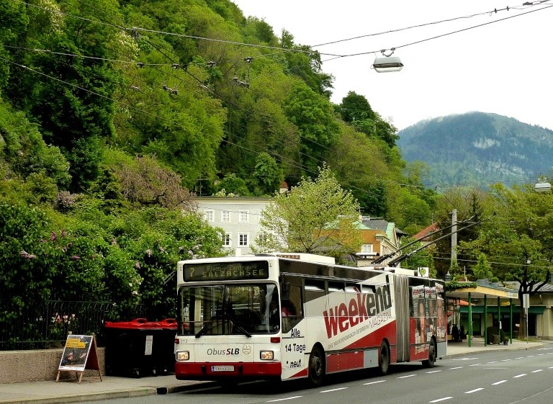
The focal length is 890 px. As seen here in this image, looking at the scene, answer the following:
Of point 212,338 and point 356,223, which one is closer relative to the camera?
point 212,338

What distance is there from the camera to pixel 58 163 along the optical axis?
53.0 meters

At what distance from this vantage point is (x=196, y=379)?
19.5 meters

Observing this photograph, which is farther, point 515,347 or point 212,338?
point 515,347

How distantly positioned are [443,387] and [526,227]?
176 ft

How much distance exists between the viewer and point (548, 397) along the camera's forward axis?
62.0ft

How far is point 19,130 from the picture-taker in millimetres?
51744

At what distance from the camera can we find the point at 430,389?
20480mm

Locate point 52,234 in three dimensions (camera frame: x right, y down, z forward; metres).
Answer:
(-5.22, 0.76, 20.81)

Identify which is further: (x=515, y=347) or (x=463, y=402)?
(x=515, y=347)

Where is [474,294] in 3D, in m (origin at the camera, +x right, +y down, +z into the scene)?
(11.76, 5.47, 52.76)

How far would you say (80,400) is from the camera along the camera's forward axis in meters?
17.0

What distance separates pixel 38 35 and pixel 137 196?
42.5ft

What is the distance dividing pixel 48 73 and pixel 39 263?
124 ft

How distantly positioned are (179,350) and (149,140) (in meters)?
57.8

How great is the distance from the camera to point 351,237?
6998 cm

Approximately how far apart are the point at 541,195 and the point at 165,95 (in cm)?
3303

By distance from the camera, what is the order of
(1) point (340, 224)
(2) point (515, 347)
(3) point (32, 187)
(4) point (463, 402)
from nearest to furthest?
(4) point (463, 402) → (3) point (32, 187) → (2) point (515, 347) → (1) point (340, 224)

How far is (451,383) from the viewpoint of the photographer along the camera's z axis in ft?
74.5

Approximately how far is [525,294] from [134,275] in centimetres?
4724

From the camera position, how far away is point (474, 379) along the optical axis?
24239 millimetres

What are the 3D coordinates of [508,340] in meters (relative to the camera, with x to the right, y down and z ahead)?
(15.97, 9.51, 61.18)

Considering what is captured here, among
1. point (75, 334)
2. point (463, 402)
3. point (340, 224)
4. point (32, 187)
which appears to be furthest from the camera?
point (340, 224)
